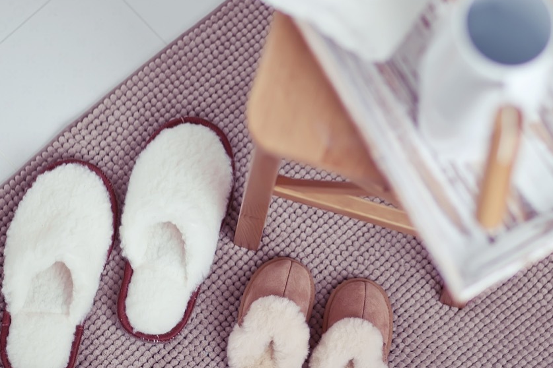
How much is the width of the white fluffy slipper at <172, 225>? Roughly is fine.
Approximately 4 inches
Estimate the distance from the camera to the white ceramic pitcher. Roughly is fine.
Approximately 27 inches
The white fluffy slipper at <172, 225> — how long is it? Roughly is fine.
Approximately 10 inches
